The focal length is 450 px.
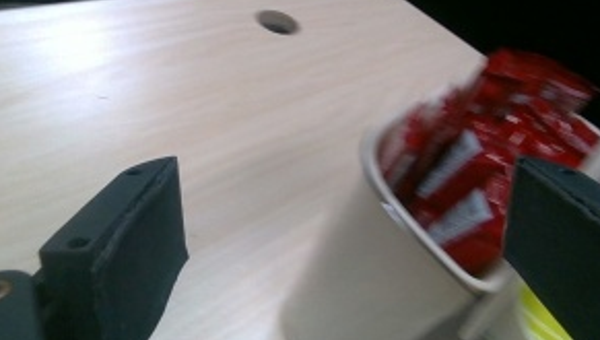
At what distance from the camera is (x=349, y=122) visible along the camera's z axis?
0.41 meters

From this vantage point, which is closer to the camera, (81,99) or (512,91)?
(512,91)

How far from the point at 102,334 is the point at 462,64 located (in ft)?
1.86

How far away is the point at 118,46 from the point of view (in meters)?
0.38

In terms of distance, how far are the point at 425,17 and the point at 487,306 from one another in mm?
556

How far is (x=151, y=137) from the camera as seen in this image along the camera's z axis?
32.6 centimetres

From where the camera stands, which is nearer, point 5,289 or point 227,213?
point 5,289

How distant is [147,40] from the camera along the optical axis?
0.40 m

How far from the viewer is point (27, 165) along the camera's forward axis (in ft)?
0.92

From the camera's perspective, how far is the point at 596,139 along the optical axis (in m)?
0.23

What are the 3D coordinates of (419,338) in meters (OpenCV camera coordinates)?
(0.045, 0.064, 0.171)

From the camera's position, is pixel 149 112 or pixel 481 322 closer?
pixel 481 322

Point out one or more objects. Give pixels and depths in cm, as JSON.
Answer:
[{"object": "tub", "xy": [349, 320], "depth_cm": 20.2}]

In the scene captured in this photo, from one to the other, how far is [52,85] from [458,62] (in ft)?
1.48

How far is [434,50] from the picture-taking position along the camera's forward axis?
56.0 centimetres

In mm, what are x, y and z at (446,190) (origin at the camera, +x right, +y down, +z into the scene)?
(60, 8, 184)

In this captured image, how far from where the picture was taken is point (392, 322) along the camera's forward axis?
180mm

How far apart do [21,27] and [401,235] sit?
36.4 cm
